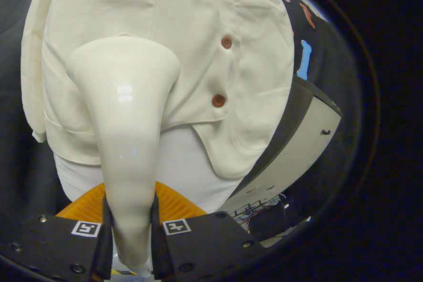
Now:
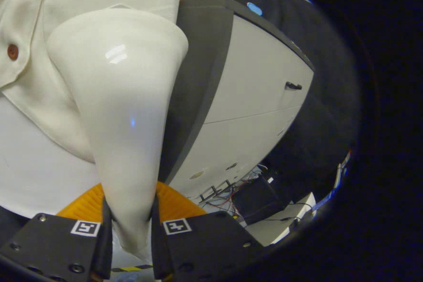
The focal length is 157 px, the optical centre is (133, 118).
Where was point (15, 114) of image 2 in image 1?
[194, 141]
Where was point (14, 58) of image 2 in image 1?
[219, 105]
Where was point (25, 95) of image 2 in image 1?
[212, 131]
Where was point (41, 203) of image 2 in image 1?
hidden
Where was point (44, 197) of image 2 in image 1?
hidden
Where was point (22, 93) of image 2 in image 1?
[211, 129]
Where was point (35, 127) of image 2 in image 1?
[203, 151]
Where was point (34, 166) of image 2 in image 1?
[178, 178]
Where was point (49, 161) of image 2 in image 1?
[194, 175]
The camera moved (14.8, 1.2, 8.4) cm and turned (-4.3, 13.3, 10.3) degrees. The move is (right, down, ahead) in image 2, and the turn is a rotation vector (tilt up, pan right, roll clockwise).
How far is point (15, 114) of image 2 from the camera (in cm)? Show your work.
Same point in image 1: (194, 141)
Lens distortion: too large to triangulate
Depth by eye ≈ 11.9 cm
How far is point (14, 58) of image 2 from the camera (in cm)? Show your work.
Same point in image 1: (219, 105)
Lens distortion: too large to triangulate
Depth by eye ≈ 9.0 cm
